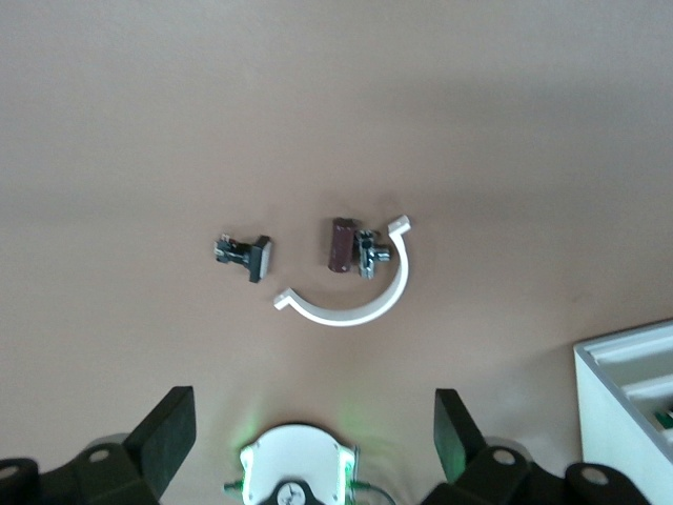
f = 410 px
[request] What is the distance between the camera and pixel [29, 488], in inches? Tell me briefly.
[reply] From where the picture was taken, pixel [29, 488] is about 3.8 inches away.
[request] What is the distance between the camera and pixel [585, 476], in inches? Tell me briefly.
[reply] From where the picture was taken, pixel [585, 476] is about 3.8 inches away.
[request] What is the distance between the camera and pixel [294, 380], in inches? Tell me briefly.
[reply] From where the picture was taken, pixel [294, 380] is about 23.9 inches away.
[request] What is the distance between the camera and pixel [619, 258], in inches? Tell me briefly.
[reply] From where the picture was taken, pixel [619, 258] is about 20.5 inches away.
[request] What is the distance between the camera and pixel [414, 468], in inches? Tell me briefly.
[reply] From where the picture was taken, pixel [414, 468] is about 28.0 inches away.
